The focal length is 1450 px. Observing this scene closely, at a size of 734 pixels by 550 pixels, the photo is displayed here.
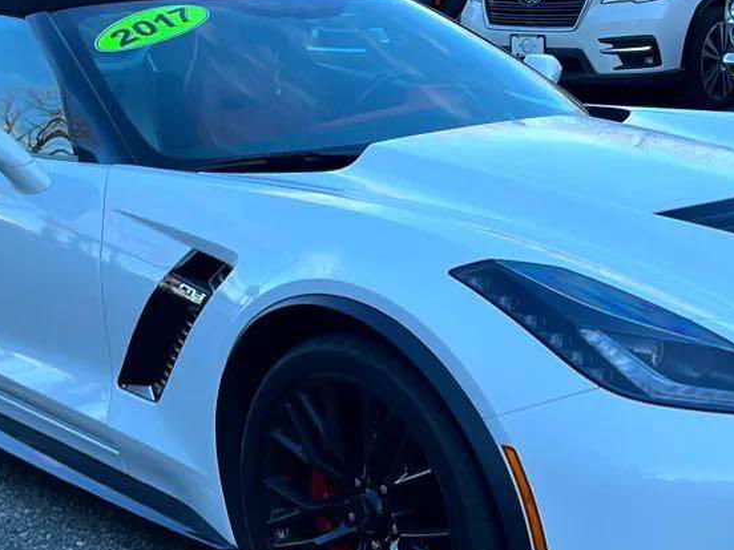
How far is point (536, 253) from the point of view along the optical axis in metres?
2.59

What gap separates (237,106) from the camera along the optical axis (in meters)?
3.43

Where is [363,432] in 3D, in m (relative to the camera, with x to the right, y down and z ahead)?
(-0.01, 0.29, 2.64)

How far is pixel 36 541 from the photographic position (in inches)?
139

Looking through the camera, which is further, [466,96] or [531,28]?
[531,28]

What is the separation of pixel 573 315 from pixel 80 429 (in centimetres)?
138

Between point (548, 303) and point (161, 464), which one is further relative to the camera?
point (161, 464)

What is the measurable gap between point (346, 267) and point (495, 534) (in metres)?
0.57

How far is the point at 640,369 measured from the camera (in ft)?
7.65

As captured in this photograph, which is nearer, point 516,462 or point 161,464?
point 516,462

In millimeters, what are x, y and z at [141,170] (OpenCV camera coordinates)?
(-488, -226, 3184)

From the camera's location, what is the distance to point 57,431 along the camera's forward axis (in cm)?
343

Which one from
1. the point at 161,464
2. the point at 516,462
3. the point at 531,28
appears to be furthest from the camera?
the point at 531,28

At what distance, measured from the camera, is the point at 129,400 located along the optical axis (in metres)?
3.16

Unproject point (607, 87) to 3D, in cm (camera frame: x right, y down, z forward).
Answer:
(195, -153, 1170)

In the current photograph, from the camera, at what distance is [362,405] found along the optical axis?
263cm

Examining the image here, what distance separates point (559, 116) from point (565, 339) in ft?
4.87

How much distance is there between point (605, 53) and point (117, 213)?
7.20 meters

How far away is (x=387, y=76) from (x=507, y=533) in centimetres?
163

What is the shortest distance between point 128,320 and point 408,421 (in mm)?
859

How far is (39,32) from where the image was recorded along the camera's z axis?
361cm

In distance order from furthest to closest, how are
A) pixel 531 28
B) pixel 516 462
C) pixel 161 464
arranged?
pixel 531 28, pixel 161 464, pixel 516 462

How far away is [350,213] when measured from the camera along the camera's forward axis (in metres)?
2.79
